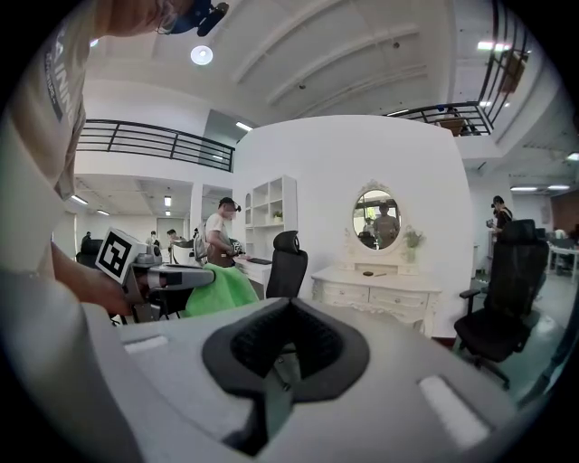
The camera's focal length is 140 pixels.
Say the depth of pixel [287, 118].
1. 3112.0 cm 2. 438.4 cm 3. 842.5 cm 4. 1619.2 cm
2. 438.4 cm
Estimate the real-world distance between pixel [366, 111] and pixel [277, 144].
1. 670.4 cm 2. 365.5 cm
2. 365.5 cm
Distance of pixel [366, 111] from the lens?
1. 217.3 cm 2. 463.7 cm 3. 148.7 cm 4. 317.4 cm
4. 317.4 cm
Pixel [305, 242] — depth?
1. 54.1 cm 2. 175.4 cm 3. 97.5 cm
2. 175.4 cm
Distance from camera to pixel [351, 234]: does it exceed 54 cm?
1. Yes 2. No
1. Yes
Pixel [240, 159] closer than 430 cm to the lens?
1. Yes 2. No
1. Yes
